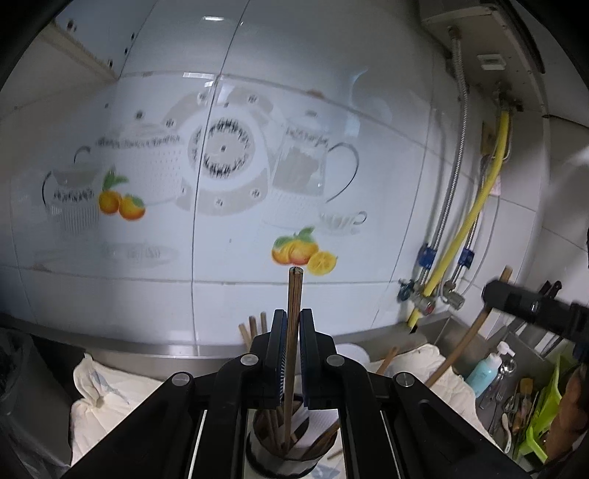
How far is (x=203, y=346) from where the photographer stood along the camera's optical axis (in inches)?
11.88

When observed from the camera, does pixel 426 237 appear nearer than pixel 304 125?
No

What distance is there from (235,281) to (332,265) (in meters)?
0.14

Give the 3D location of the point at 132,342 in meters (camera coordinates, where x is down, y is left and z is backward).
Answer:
(0.130, 0.246, -0.261)

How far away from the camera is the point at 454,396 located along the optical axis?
13.85 inches

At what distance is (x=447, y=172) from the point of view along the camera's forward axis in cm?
34.7

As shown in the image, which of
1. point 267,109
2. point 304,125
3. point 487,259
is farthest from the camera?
point 487,259

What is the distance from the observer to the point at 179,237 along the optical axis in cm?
24.0

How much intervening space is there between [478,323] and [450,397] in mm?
444

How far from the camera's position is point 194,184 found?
223 millimetres

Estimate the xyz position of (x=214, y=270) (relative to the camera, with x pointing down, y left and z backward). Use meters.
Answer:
(0.018, 0.101, -0.271)

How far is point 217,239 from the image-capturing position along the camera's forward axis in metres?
0.26

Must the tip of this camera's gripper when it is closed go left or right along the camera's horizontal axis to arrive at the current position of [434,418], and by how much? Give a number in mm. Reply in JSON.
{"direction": "right", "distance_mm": 44}

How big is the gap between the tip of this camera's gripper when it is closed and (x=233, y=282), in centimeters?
17.5

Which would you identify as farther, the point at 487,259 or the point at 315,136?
the point at 487,259

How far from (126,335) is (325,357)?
1.068 feet

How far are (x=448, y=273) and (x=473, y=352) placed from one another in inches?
10.25

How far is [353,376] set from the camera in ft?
0.23

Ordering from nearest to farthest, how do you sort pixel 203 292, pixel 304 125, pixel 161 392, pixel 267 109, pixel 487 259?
pixel 161 392, pixel 267 109, pixel 304 125, pixel 203 292, pixel 487 259

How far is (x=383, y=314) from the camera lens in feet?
1.40

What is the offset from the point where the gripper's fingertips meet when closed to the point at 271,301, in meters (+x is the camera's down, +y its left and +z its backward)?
(0.031, 0.034, -0.189)

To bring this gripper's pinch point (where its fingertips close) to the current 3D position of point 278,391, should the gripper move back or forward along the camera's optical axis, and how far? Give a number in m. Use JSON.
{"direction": "back", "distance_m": 0.062}

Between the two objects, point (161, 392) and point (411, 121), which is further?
point (411, 121)

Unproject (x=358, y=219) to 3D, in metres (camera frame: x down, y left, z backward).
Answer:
(-0.052, -0.091, -0.315)

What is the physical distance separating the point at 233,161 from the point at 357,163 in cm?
16.1

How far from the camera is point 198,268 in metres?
0.26

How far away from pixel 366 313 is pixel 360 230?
0.17 meters
